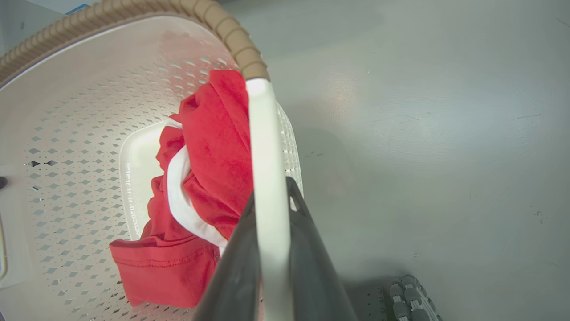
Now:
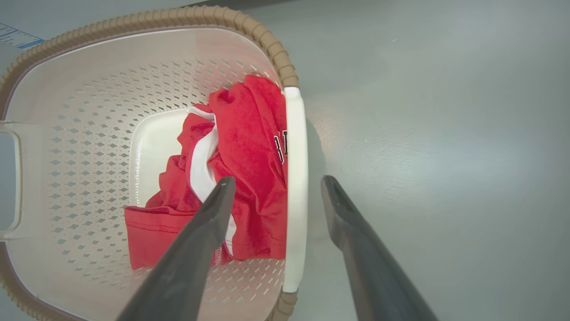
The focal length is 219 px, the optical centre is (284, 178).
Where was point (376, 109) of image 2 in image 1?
[374, 64]
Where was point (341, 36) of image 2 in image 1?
[348, 13]
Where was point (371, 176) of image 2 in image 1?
[373, 113]
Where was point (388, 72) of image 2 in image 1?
[382, 37]
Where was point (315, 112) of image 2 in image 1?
[332, 72]
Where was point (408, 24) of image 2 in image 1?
out of view
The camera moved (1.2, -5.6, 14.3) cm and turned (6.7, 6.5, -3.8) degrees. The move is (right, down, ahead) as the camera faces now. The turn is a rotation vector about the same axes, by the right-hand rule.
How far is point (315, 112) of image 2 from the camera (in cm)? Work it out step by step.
In image 1: (332, 72)
Lens distortion: small
Without the rotation = (332, 72) rotated by (-6.7, -6.5, 3.8) degrees = (310, 106)
Parallax in y = 106 - 112 = -6 px, too small to triangulate
Depth ~ 27.5 cm
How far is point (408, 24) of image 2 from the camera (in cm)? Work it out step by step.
In image 1: out of view, so can't triangulate
Depth ~ 24.8 cm
